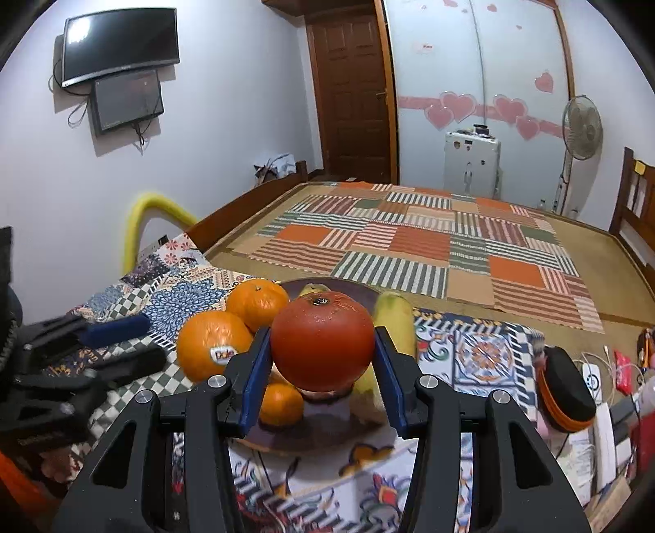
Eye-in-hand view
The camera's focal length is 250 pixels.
The direction the orange at (213,342) must move sideways to be horizontally centred in the image is right.
Looking at the image, the dark brown plate at (310,434) is positioned relative to the orange at (213,342) in this vertical direction: down.
If the robot picked up the orange at (213,342), it would carry it to the red tomato at (323,342) by moving it to the right in the frame.
Vertical direction in the photo, the red tomato at (323,342) to the dark brown plate at (310,434): down.
Pushing the red tomato at (323,342) to the orange at (213,342) moves it, in depth from the camera, farther
